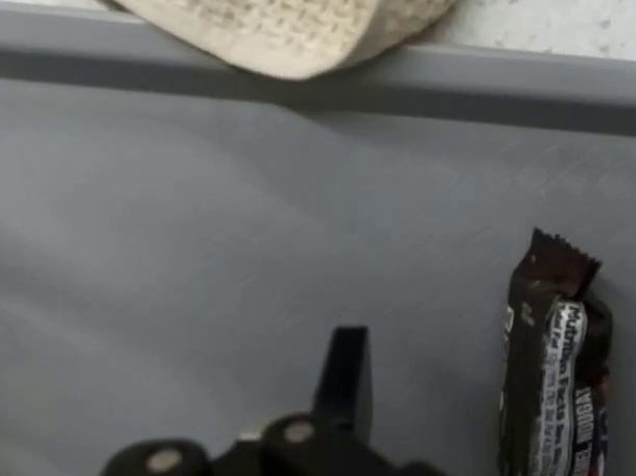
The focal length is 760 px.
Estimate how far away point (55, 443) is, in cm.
23.6
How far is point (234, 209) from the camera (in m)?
0.218
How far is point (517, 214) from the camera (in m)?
0.221
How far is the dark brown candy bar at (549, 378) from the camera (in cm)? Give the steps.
True span ≈ 2.9 cm
Edge pixels: (503, 376), (606, 382)
Span in pixels = √((606 - 503)² + (382 - 376)²) = 103 px
Distance from the camera = focal length · true span / span in pixels = 760 · 2.9 / 103 = 21.4 cm
